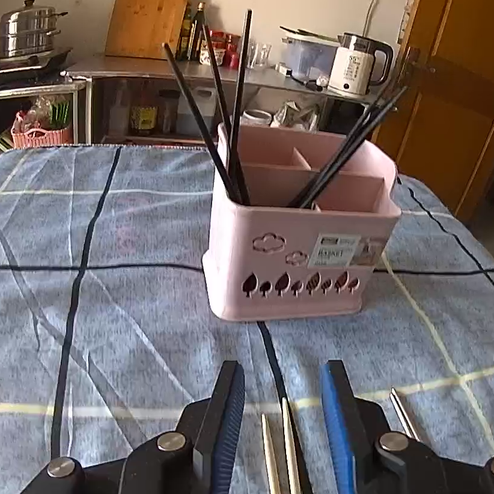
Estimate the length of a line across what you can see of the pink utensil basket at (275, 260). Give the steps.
True span ≈ 17.1 cm
Edge pixels: (293, 317), (312, 133)
Apparent span = √((312 − 293)² + (317 − 133)²) = 185 px
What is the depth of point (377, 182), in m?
0.32
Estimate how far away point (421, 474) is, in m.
0.07
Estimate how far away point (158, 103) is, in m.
1.36
